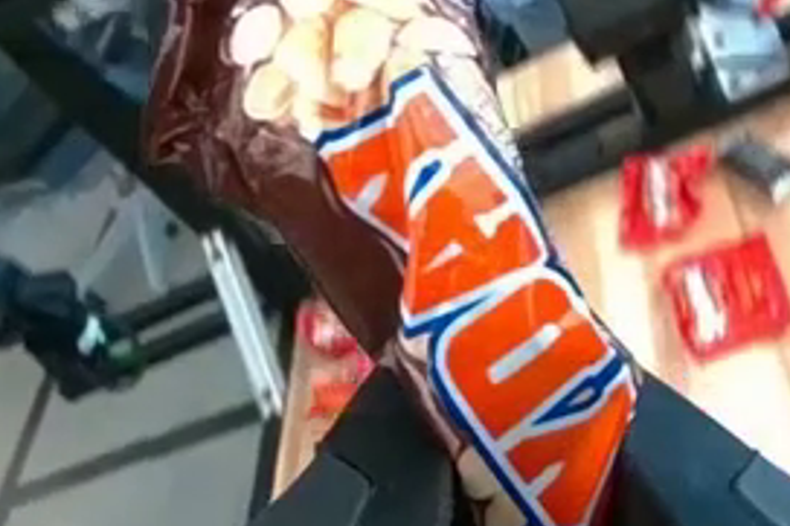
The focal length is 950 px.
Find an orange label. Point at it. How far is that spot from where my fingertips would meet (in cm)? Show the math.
Where the fingertips would meet: pixel (536, 387), depth ≈ 10.9 cm
Orange label: pixel (530, 373), depth ≈ 7.8 cm
Ahead = object depth − fingertip depth = 7.8 − 10.9 = -3.1 cm
Right of the fingertips ≈ -0.4 cm
Down from the fingertips ≈ -0.6 cm
Total distance = √(ahead² + right² + down²) = √((-3.1)² + (-0.4)² + (-0.6)²) = 3.2 cm
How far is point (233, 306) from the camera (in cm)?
76.1
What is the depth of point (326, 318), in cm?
76.3
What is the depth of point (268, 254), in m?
0.783
